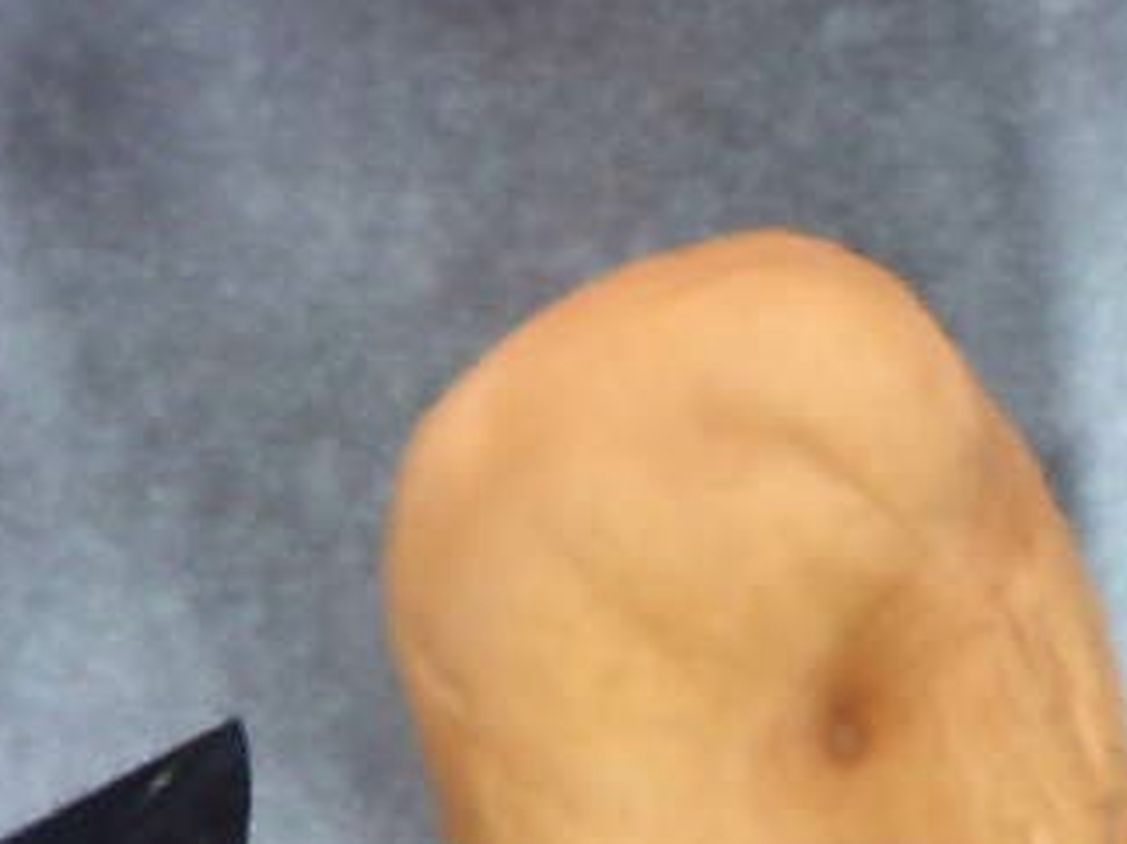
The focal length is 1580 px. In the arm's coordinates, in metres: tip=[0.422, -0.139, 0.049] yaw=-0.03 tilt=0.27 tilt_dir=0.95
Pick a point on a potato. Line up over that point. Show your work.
Potato: at (785, 740)
Spot straight below the gripper: (785, 769)
Error right in the image ≈ -0.003 m
Error up in the image ≈ 0.009 m
Image right, in the arm's axes = (cos(yaw), sin(yaw)) = (cos(-0.03), sin(-0.03)) = (1.000, -0.030)
Image up, in the arm's axes = (-sin(yaw), cos(yaw)) = (0.030, 1.000)
Move = error right × image right + error up × image up = -0.003 × (1.000, -0.030) + 0.009 × (0.030, 1.000) = (-0.003, 0.009) m
New position = tip + move = (0.422, -0.139) + (-0.003, 0.009) = (0.419, -0.130) m
Length of the move = √((-0.003)² + 0.009²) = 0.009 m
Already lined up (within 0.02 m)? 0.009 < 0.02, so yes
